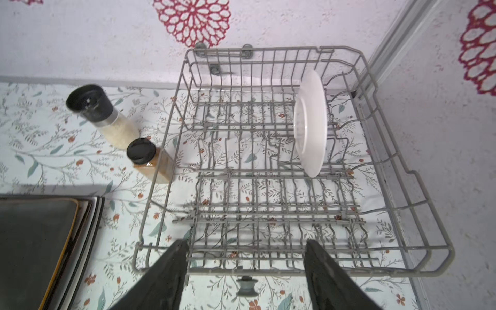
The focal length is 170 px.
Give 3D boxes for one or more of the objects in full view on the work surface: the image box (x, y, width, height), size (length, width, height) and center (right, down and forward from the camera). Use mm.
- spice jar: [127, 138, 47, 46], [54, 44, 107], [-173, 23, 328] mm

